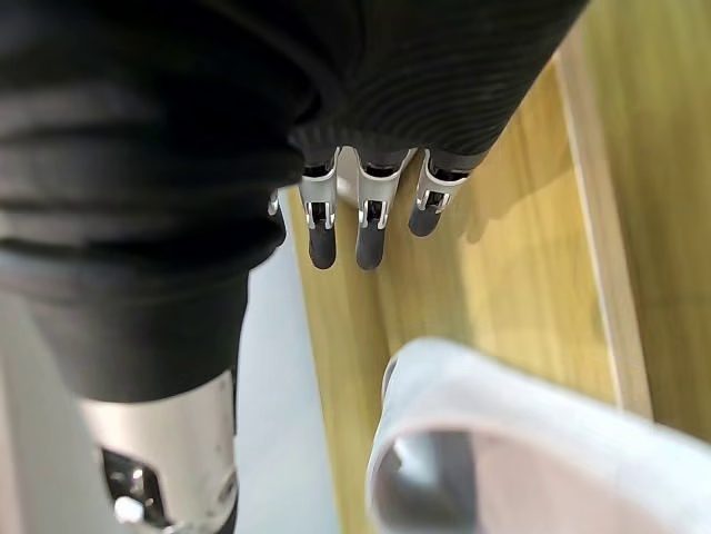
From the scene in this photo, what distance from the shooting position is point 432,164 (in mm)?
107

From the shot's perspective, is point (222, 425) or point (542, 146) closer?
point (222, 425)

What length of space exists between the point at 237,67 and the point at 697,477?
6.18 inches

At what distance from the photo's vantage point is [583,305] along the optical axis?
117mm

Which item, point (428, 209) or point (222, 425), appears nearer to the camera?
point (222, 425)

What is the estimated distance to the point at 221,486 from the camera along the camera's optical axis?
67 millimetres

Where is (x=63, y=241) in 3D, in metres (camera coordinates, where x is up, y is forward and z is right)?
(0.004, 0.042, -0.036)

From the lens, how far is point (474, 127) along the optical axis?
0.074 meters

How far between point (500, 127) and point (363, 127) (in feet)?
0.109

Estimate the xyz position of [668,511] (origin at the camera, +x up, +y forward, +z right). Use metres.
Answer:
(-0.066, 0.091, 0.090)

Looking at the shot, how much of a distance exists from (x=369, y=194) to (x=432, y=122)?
58 millimetres

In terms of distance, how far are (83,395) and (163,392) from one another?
0.040 feet

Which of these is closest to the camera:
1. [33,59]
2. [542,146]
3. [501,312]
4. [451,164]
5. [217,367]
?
[33,59]

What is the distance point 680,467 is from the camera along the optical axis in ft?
0.335

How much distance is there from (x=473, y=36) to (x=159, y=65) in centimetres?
4.3

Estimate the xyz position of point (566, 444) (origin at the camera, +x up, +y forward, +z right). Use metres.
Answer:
(-0.056, 0.113, 0.074)

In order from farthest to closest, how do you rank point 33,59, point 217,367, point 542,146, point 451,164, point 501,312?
point 501,312
point 542,146
point 451,164
point 217,367
point 33,59

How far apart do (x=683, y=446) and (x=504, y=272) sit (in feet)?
0.271

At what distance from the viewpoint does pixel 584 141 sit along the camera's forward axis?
0.379ft

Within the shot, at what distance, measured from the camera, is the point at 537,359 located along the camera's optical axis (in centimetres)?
13.6

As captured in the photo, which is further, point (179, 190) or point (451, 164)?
point (451, 164)

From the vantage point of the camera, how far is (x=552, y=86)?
4.55 inches

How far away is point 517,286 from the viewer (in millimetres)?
142
